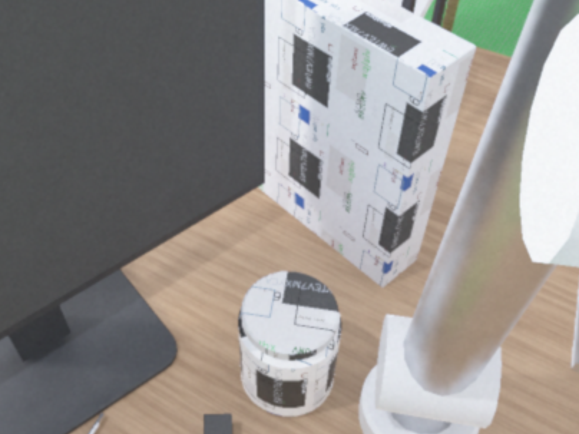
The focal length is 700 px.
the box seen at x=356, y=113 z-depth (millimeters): 631
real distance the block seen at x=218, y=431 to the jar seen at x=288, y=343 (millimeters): 118
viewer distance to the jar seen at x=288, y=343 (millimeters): 578
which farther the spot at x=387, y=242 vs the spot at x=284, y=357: spot at x=387, y=242
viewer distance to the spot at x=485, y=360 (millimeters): 503
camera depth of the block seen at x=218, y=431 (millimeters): 625
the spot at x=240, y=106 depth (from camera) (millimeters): 640
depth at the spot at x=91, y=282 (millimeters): 654
